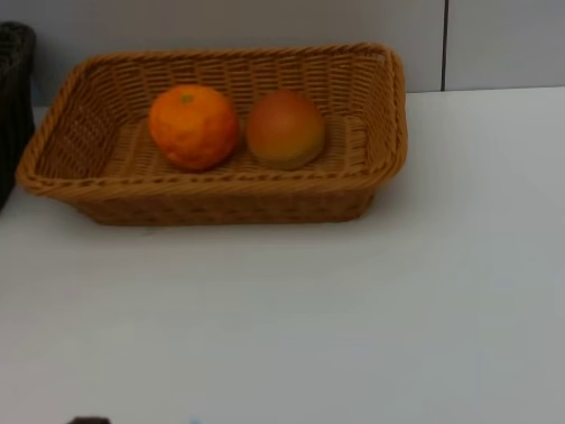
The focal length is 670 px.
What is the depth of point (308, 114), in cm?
57.6
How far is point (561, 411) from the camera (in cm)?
42.8
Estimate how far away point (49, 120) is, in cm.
56.9
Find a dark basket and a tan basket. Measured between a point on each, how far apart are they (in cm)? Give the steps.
Dark basket: pixel (9, 67), depth ≈ 56.2 cm
Tan basket: pixel (215, 203), depth ≈ 53.0 cm
Offset across the image ≈ 20.9 cm
Depth offset = 56.2 − 53.0 = 3.2 cm
Straight-line distance = √(offset across the image² + depth offset²) = √(20.9² + 3.2²) = 21.1 cm
